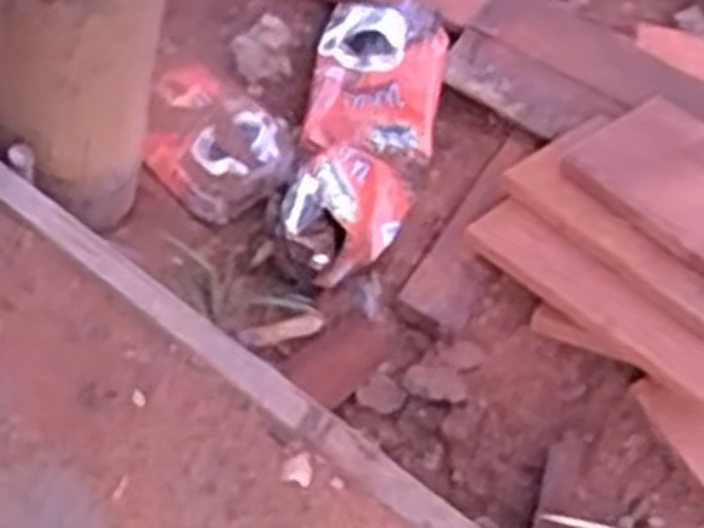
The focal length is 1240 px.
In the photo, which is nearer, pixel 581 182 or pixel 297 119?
pixel 581 182

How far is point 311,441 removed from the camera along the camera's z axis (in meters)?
0.468

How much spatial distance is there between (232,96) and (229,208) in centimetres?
6.5

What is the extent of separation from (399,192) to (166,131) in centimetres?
12.6

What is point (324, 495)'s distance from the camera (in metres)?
0.460

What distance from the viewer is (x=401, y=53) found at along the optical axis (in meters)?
0.635

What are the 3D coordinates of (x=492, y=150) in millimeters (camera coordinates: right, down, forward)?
(74, -59, 650)

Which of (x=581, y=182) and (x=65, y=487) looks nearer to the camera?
(x=65, y=487)

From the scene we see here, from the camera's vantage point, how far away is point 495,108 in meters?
0.642

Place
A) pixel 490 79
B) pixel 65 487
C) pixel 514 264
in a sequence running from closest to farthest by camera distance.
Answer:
pixel 65 487 → pixel 514 264 → pixel 490 79

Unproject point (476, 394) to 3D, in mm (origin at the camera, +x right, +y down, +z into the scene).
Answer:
(57, 59, 568)

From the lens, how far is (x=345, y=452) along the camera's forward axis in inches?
18.36

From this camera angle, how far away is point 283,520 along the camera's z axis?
0.453 meters

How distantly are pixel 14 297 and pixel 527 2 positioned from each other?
1.084 ft

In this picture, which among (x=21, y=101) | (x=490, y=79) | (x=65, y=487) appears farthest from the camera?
(x=490, y=79)

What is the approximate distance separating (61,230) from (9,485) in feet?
0.349

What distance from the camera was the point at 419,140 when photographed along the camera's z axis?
630mm

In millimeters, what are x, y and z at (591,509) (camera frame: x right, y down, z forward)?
(100, 103, 524)

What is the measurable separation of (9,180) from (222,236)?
13.1 cm

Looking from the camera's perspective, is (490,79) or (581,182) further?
(490,79)

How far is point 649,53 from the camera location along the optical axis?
66.1 centimetres

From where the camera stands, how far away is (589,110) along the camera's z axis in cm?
62.9

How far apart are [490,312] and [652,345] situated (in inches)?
3.67
